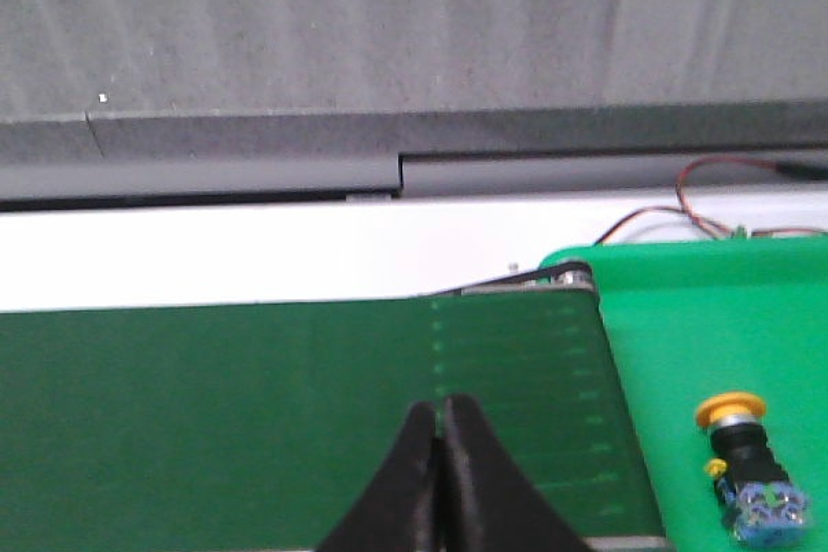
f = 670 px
Prompt: Going 400 millimetres along the direction the fingers point: short of the green tray at <773, 317> still? (yes/no)
Response: No

Prompt: side-to-side offset of the green tray at <773, 317> from fingertips
Response: 220 millimetres right

